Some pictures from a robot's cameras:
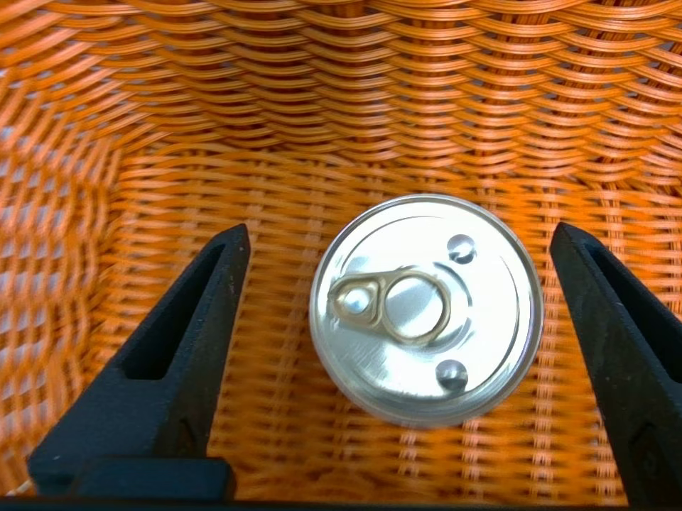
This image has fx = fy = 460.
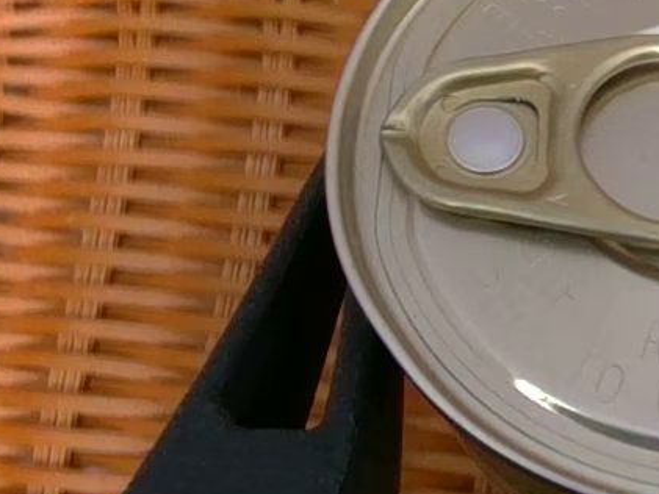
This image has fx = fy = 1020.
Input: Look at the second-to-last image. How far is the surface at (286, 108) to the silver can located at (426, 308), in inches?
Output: Around 3.4 inches.
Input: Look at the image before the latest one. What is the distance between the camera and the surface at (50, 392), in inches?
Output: Around 6.5 inches.
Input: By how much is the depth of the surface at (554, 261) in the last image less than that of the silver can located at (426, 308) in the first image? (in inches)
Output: 2.0 inches.
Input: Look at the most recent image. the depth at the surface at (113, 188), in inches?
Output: Around 7.3 inches.
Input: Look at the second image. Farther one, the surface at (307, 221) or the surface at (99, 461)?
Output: The surface at (99, 461).
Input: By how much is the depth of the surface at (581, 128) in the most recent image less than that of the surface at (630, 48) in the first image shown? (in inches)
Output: 1.4 inches.
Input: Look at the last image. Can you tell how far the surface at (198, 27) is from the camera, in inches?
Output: Around 7.3 inches.
